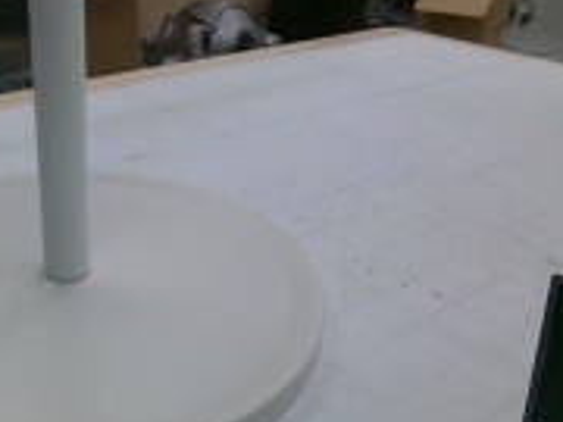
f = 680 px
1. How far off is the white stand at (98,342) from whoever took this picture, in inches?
Somewhere near 9.2in.
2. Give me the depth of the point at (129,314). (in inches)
9.9in.
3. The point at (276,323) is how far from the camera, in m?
It's 0.261m away.
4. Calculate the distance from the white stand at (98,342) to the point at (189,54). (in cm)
Estimated: 257.4cm.
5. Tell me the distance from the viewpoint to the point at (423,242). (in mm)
About 362mm from the camera.
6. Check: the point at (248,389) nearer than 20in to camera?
yep
